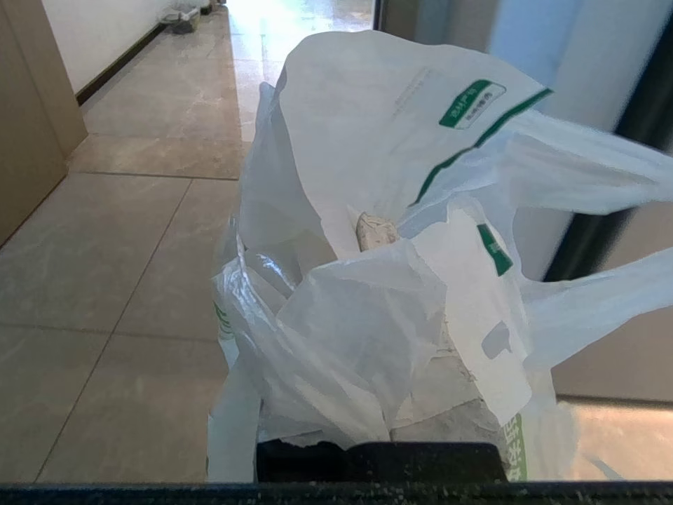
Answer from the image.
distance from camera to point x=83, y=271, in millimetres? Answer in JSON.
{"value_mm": 1102}
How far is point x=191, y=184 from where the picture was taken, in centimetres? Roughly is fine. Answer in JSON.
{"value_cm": 141}
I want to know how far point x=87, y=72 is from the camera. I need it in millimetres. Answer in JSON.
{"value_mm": 1860}
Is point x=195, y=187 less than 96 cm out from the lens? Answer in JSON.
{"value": false}
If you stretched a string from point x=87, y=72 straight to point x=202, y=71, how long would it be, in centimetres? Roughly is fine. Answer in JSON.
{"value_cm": 50}
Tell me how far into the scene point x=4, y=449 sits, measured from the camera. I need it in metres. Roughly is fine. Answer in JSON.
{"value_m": 0.77}
